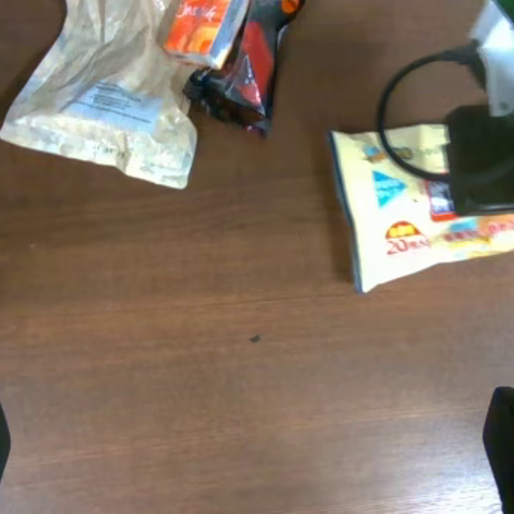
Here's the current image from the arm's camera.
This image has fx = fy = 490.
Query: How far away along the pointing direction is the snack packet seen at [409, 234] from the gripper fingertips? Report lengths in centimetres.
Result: 28.6
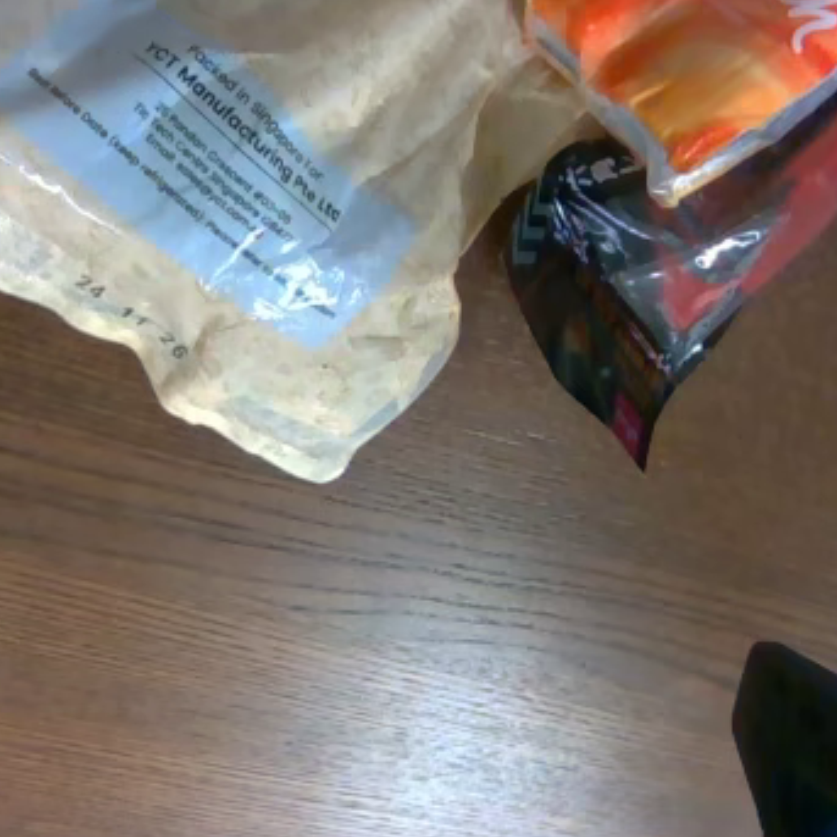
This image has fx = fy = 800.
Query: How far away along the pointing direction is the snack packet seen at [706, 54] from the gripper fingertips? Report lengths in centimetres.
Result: 8.0
